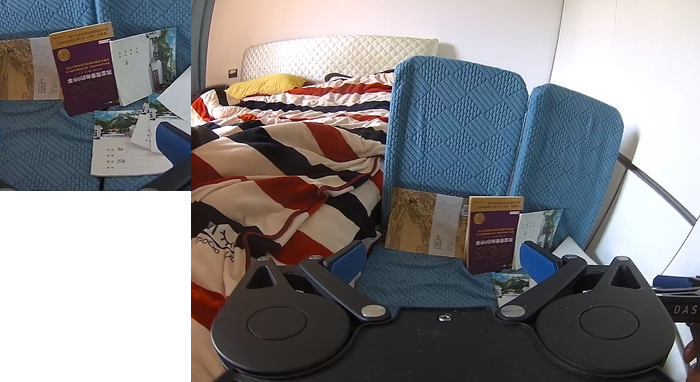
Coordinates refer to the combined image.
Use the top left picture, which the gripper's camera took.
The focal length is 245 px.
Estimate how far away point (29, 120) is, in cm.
60.2
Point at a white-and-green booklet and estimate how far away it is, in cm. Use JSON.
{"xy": [143, 66], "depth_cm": 58.5}
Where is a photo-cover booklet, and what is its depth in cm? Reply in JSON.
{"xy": [124, 152], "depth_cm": 48.7}
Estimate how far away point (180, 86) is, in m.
0.584
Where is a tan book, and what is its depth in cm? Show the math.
Position in the image: (21, 69)
Edges: (24, 38), (29, 100)
Apparent size = sqrt((29 - 24)^2 + (100 - 38)^2) = 62 px
Real size: about 17.2 cm
Distance from the camera = focal length * real size / apparent size = 245 * 17.2 / 62 = 68.0 cm
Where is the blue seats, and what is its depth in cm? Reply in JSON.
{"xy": [41, 132], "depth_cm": 56.1}
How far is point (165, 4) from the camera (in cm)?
53.6
